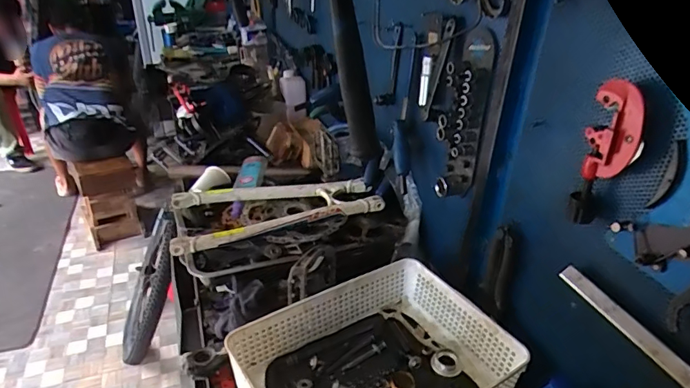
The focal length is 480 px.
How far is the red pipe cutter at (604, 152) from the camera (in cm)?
47.8
